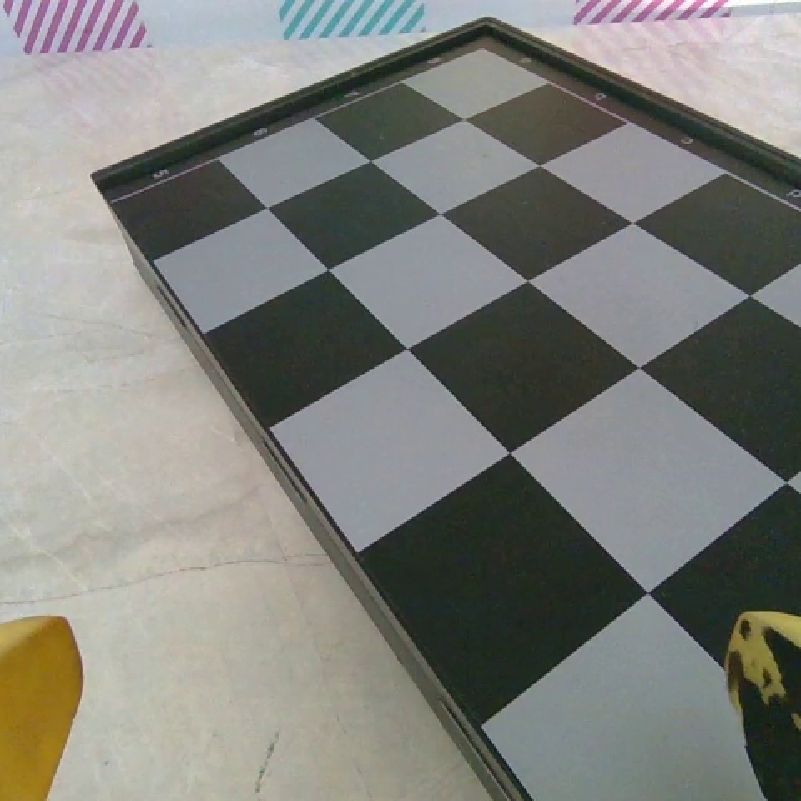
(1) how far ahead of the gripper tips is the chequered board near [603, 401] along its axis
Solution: 6.9 cm
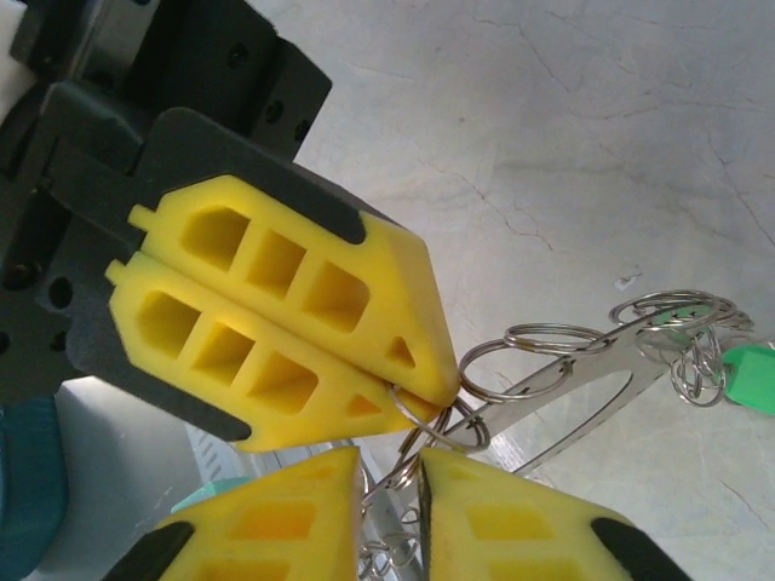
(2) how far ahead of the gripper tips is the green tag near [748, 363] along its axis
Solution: 6.6 cm
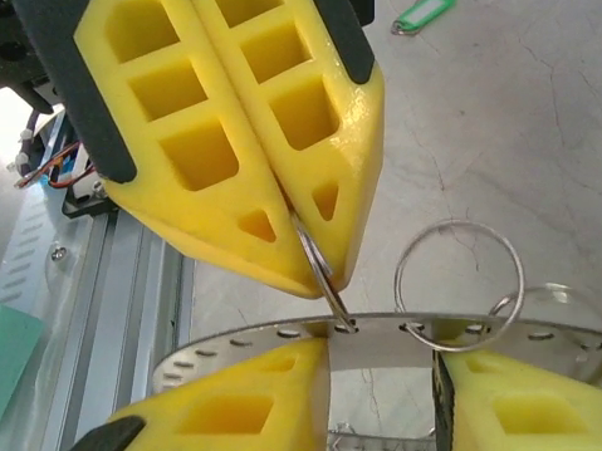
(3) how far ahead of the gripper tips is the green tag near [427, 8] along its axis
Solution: 31.3 cm
